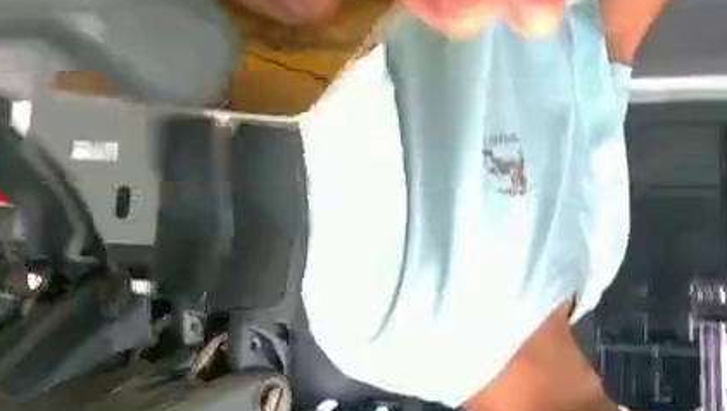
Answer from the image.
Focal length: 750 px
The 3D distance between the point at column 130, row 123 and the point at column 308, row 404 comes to 260.9 cm.
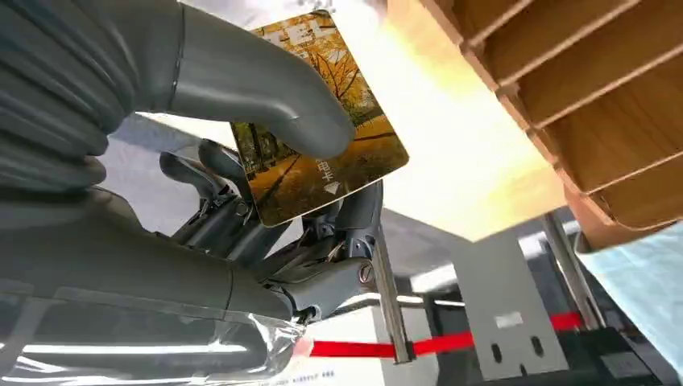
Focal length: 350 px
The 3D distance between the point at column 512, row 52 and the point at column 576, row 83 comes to 3.0 cm.
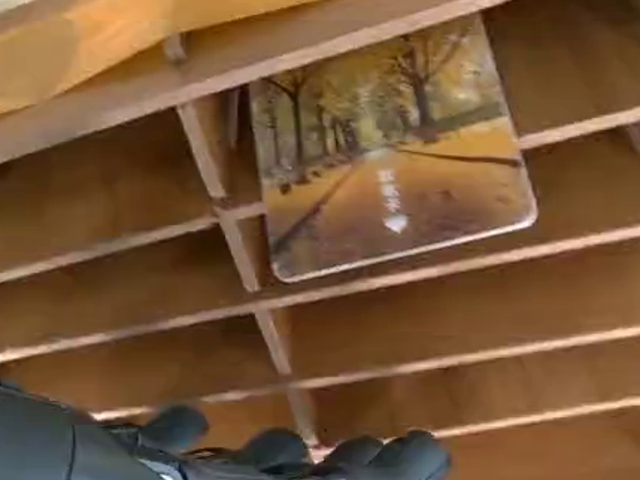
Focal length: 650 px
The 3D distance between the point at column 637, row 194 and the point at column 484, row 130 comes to 4.4 cm.
